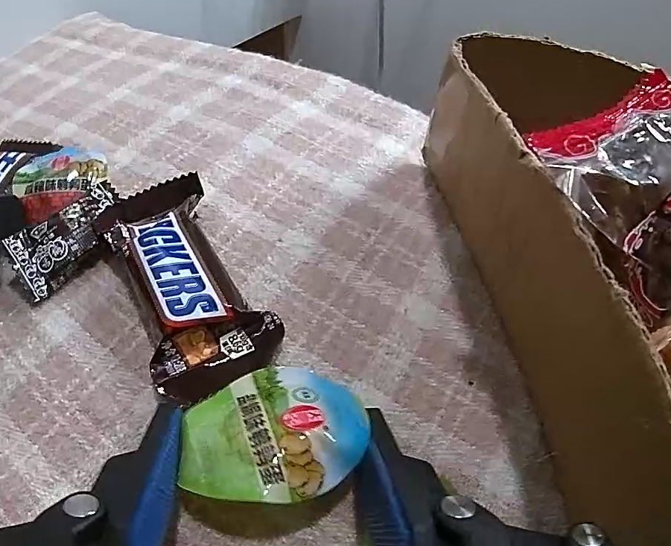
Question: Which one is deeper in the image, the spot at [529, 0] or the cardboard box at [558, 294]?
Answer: spot at [529, 0]

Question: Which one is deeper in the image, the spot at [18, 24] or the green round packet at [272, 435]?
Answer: spot at [18, 24]

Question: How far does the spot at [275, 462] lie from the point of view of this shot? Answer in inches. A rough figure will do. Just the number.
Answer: 4

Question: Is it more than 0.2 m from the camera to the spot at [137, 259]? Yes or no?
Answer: no

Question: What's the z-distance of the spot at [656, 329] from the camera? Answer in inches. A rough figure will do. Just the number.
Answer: 4

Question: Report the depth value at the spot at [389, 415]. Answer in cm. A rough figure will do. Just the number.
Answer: 13

